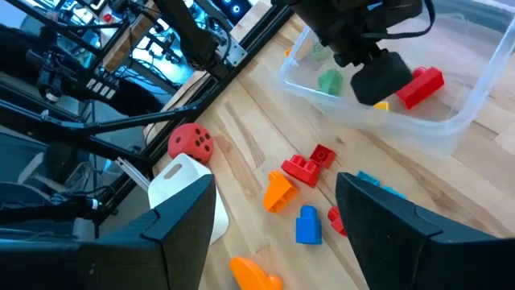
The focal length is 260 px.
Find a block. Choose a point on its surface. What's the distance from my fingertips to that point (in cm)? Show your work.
Where the fingertips would meet: pixel (281, 189), depth ≈ 10.9 cm
Block: pixel (308, 225), depth ≈ 41.2 cm
Ahead = object depth − fingertip depth = 41.2 − 10.9 = 30.3 cm
Right of the fingertips ≈ 7.2 cm
Down from the fingertips ≈ 11.0 cm
Total distance = √(ahead² + right² + down²) = √(30.3² + 7.2² + 11.0²) = 33.0 cm
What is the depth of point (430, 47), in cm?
43.7
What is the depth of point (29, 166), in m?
2.108
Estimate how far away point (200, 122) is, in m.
0.742
